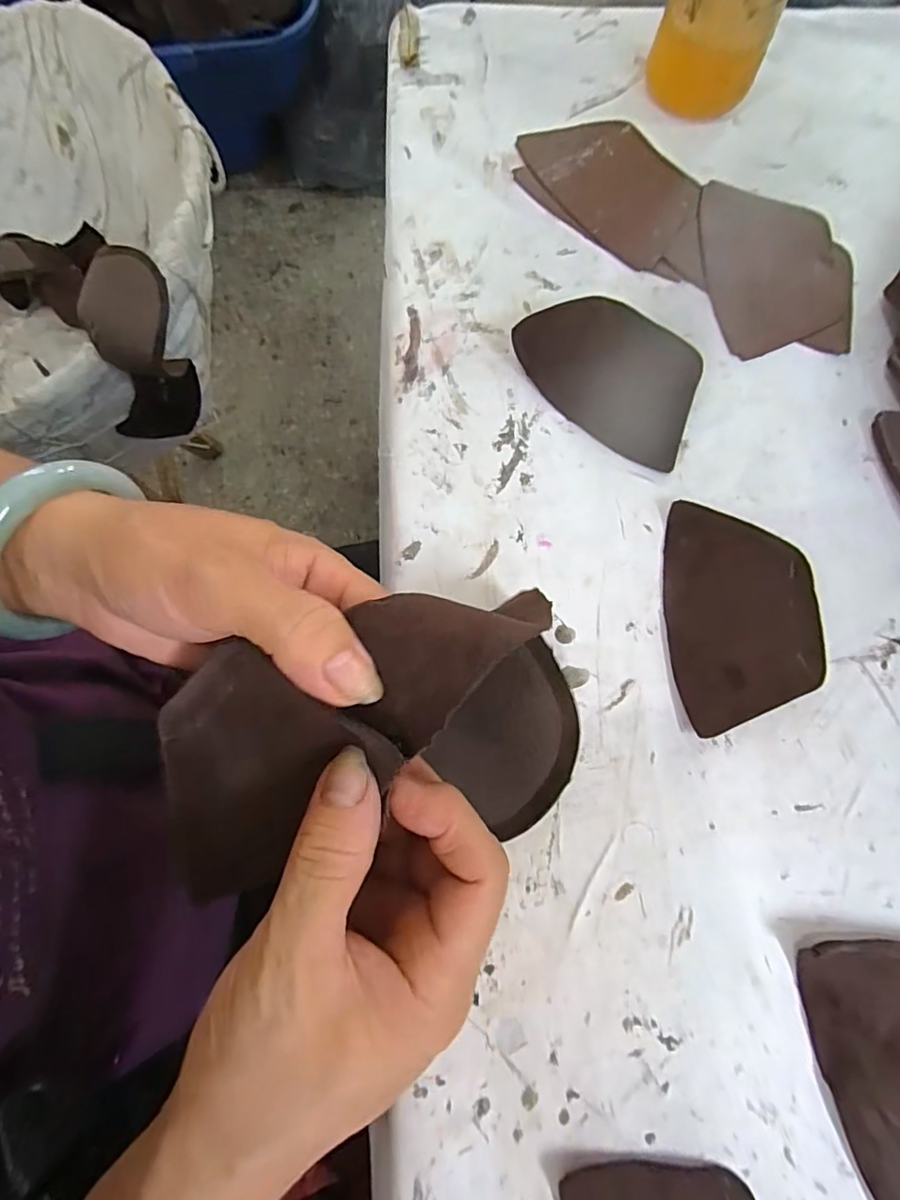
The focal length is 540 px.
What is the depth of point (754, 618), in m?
0.258
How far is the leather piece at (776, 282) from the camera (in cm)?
31.7
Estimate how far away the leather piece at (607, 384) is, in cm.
28.8
